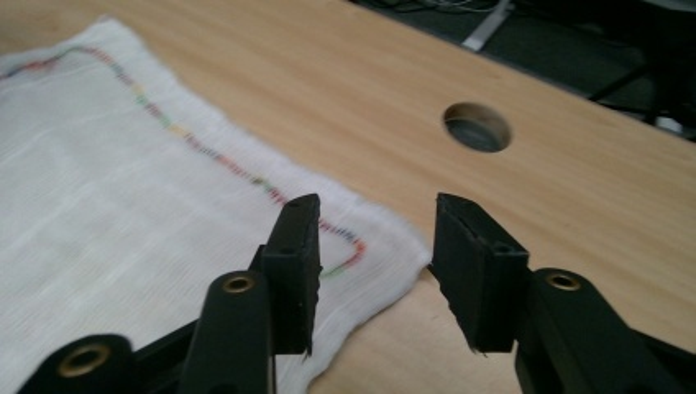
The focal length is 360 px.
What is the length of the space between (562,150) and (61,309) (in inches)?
11.80

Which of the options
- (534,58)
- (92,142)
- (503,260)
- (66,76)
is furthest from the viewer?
(534,58)

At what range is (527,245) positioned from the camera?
198mm

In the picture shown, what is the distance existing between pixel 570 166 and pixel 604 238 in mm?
55

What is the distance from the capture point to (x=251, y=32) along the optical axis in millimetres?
286

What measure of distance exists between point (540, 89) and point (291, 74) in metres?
0.20

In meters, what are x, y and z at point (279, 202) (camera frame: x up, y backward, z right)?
(-0.003, -0.197, -0.037)

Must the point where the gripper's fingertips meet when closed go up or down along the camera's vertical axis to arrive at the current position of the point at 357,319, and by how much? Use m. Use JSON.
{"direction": "down", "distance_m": 0.050}

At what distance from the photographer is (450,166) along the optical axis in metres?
0.23

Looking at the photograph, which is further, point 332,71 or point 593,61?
point 593,61

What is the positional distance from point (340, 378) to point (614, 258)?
0.17 meters

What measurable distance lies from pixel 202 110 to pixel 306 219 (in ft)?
0.59

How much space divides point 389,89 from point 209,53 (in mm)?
137

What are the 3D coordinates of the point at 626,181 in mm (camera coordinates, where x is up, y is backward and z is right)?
(10, -236, 186)

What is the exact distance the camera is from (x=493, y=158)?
0.23 metres

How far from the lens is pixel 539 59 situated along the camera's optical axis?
1484mm

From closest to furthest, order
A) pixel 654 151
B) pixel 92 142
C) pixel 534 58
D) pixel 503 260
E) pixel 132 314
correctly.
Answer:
1. pixel 503 260
2. pixel 132 314
3. pixel 92 142
4. pixel 654 151
5. pixel 534 58

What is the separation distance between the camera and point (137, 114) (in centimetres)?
22.3

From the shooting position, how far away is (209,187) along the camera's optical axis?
7.76 inches

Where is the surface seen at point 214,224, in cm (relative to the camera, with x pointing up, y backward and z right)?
(-1.4, -18.5, -6.9)

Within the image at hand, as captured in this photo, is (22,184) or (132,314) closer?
(132,314)

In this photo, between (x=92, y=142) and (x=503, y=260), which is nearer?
(x=503, y=260)

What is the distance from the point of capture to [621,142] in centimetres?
25.9

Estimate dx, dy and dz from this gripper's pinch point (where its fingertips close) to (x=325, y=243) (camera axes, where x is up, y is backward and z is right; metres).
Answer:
(-0.018, -0.073, -0.020)

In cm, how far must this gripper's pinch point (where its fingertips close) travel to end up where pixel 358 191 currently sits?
9.6

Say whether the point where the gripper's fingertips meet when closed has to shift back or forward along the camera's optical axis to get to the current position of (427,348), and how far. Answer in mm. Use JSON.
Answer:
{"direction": "forward", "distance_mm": 49}

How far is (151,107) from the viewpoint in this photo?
0.23m
